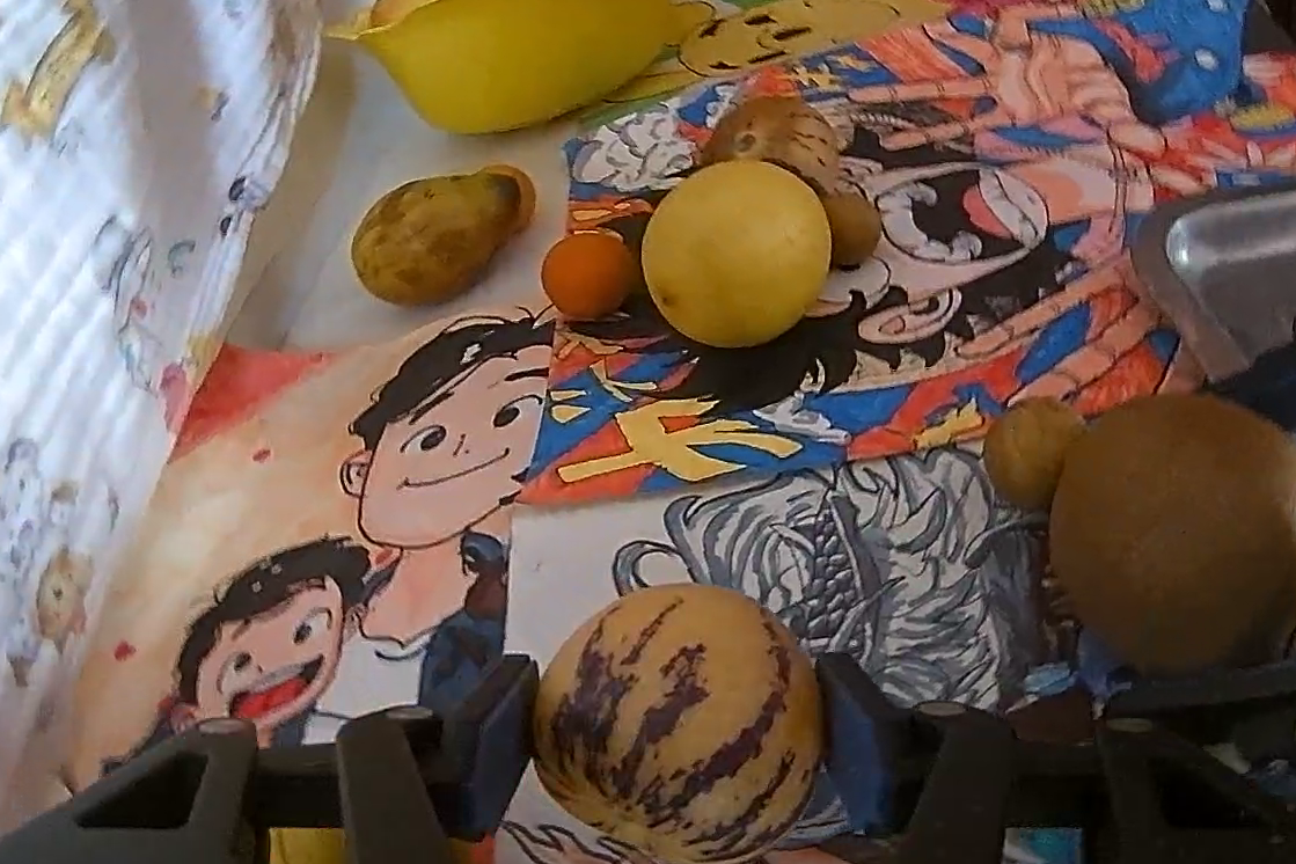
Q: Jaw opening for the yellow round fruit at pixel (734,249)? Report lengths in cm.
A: 5.7
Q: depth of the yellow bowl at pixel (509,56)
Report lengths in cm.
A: 40.7
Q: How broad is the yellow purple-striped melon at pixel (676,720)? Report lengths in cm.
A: 4.6
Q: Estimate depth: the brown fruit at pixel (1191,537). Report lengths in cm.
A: 13.3
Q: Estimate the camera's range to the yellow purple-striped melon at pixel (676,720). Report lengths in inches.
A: 4.8
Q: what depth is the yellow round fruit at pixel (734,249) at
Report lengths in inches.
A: 9.4
